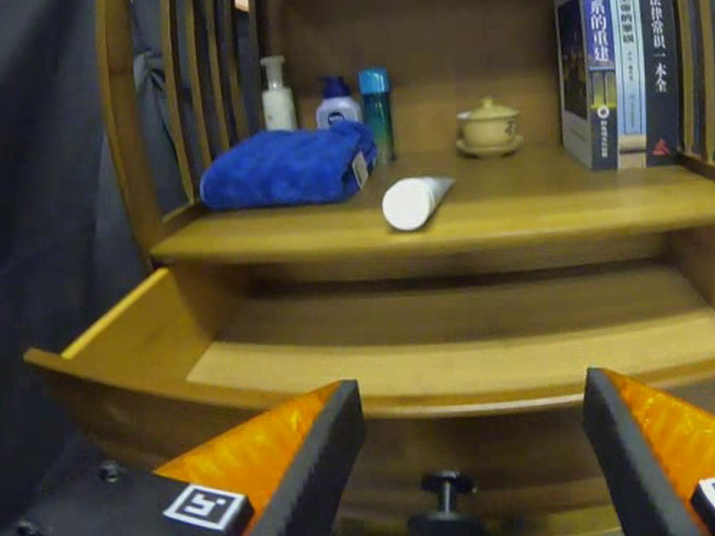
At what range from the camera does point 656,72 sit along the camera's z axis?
0.396 m

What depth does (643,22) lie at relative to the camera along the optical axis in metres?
0.370

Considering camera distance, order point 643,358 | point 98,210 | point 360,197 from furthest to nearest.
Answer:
point 98,210 → point 360,197 → point 643,358

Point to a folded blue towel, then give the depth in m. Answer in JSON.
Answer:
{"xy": [285, 168], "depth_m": 0.494}

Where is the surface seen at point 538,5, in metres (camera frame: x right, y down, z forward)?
(0.253, -0.449, 0.559)

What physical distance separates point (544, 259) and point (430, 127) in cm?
31.6

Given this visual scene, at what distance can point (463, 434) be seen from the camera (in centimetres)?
19.9

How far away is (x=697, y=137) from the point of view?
1.349 ft

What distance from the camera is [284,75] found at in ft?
2.271

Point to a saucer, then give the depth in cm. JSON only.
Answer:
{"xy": [489, 153], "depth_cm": 59.8}

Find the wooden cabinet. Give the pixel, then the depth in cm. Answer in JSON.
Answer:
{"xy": [435, 94], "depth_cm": 66.8}

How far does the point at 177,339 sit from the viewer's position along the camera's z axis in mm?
440

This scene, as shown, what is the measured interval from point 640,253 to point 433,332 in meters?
0.282

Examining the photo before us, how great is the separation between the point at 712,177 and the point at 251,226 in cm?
47.6

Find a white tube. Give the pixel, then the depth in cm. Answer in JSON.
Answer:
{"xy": [416, 201], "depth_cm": 37.9}

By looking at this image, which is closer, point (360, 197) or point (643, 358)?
point (643, 358)

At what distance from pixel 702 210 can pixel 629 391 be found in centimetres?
30.0

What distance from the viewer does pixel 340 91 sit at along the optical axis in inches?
25.61

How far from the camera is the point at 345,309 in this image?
1.728 ft

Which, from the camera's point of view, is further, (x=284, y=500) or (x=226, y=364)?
(x=226, y=364)

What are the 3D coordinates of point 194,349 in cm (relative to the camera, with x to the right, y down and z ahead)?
(-17.1, 10.0, 46.6)

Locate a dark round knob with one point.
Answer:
(445, 493)

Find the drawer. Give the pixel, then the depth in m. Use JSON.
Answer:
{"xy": [456, 352], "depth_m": 0.431}
